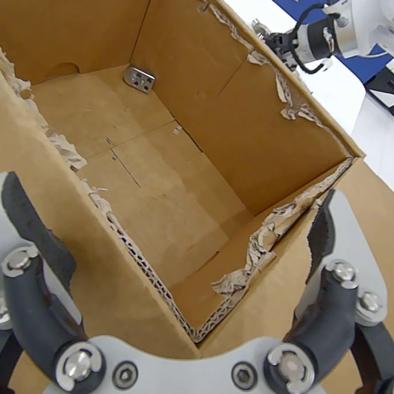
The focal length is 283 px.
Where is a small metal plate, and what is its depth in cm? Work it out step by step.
Position in the image: (139, 79)
Edge pixels: (123, 72), (152, 86)
Size in pixels = √((152 − 123)² + (86 − 72)²) = 32 px
Actual size ≈ 4.6 cm
Depth = focal length × actual size ÷ size in pixels = 283 × 4.6 ÷ 32 = 40.7 cm
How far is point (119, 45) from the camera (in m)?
0.386
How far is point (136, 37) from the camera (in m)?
0.396
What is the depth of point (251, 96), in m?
0.332
